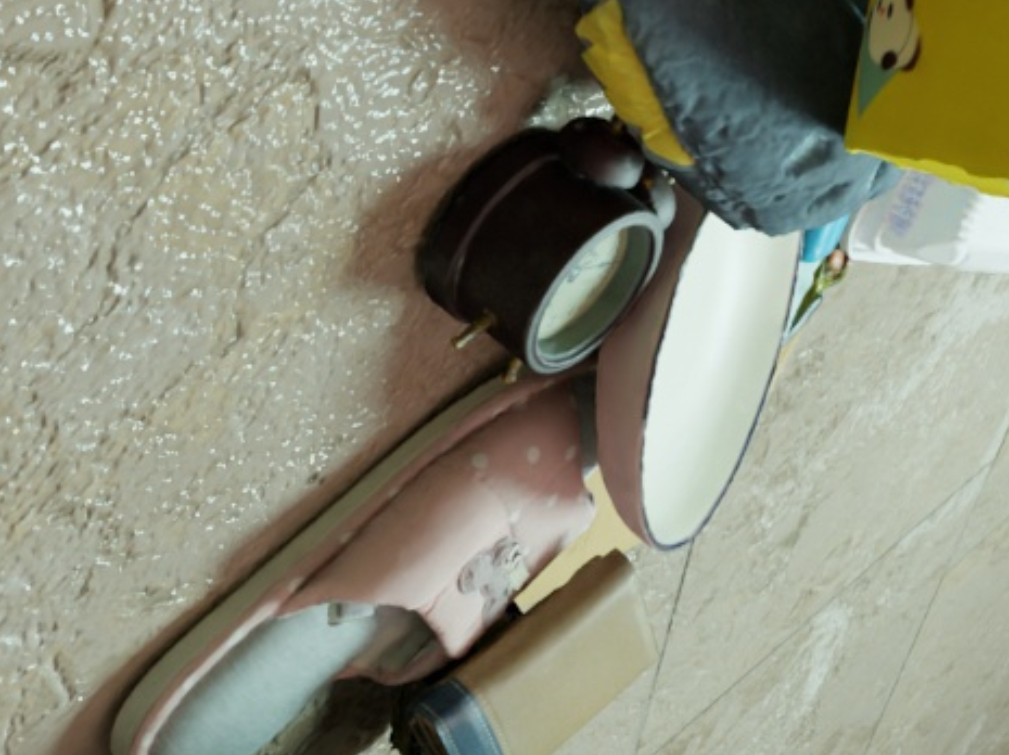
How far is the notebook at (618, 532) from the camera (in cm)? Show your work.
Opposite edges: (791, 327), (518, 608)
Actual size ≈ 20.3 cm
Size in the image = √((791 - 518)² + (608 - 327)²) = 392 px
Focal length ≈ 1990 px
Distance = focal length · actual size / size in the image = 1990 · 20.3 / 392 = 103.1 cm
